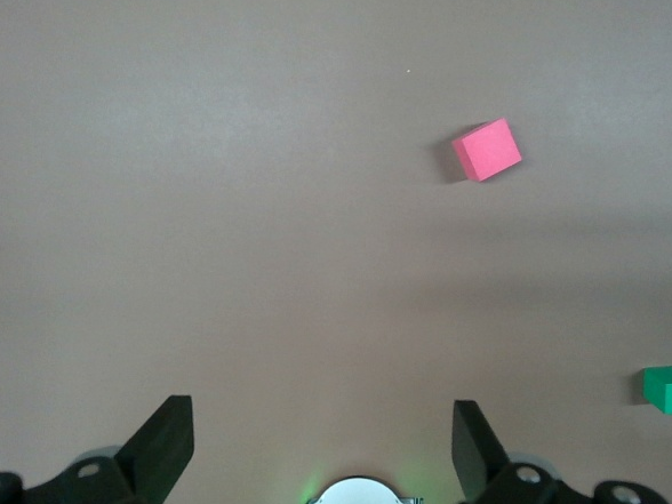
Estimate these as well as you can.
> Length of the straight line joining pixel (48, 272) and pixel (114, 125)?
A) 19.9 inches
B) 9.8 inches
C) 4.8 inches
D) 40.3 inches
B
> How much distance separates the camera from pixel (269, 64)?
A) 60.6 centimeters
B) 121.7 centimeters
A
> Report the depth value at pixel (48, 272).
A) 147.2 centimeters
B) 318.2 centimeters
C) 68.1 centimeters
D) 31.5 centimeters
C
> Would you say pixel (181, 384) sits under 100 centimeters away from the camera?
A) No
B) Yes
B
